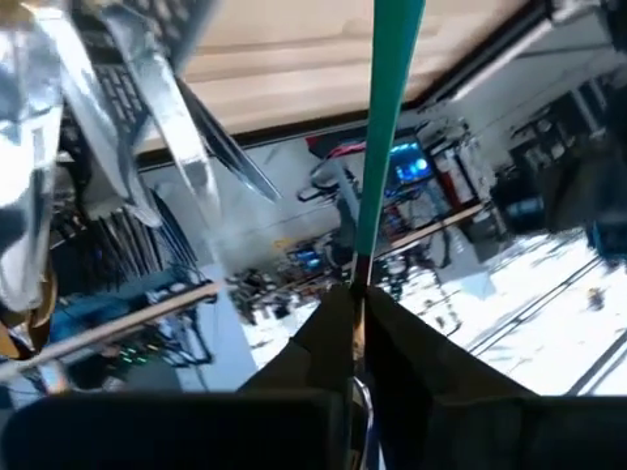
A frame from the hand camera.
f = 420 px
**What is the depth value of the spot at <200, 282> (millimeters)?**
2851

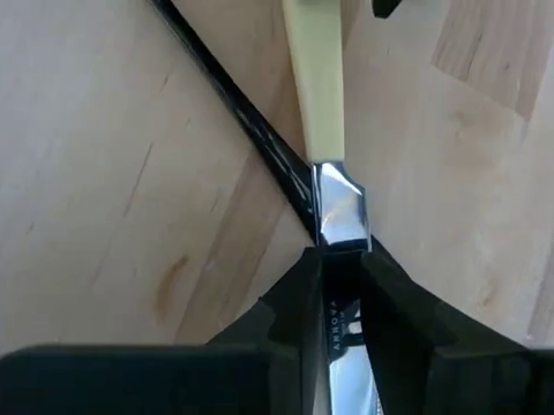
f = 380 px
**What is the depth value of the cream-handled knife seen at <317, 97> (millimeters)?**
90

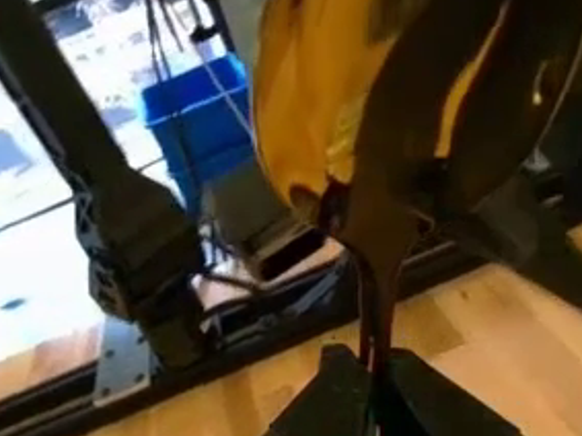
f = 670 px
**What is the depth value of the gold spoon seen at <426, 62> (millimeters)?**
93

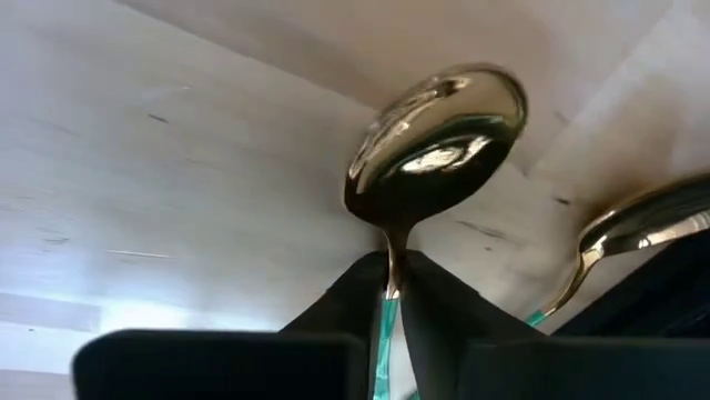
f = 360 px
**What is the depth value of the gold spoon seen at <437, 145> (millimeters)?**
85

